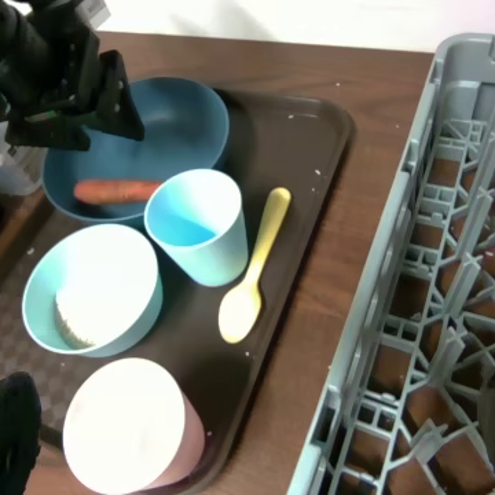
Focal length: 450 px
[request] Would shifting the sausage at (x=96, y=191) to the left, in the camera's view, reduce its clearance from the light blue cup at (x=194, y=222)?
[reply] no
[request] If a box is put right beside the sausage at (x=96, y=191) on its left-hand side in the picture, is it horizontally closer to the light blue cup at (x=194, y=222) than the sausage at (x=96, y=191) is?
[reply] no
